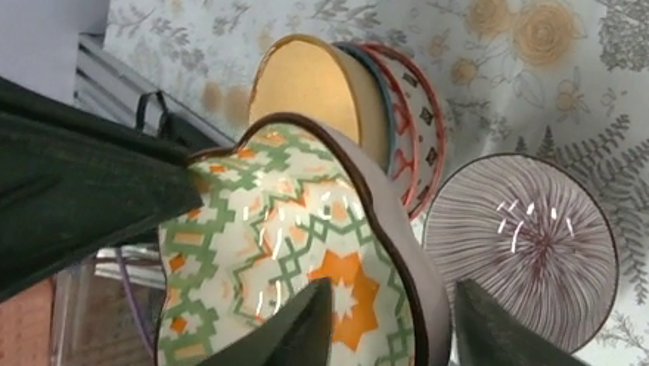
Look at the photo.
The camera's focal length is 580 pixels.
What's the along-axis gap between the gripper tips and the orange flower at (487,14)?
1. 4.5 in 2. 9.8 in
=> 2
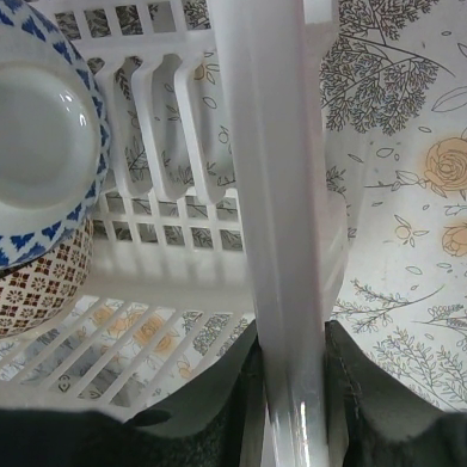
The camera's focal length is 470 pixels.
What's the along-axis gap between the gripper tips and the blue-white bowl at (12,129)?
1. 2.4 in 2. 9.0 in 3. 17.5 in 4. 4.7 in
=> 1
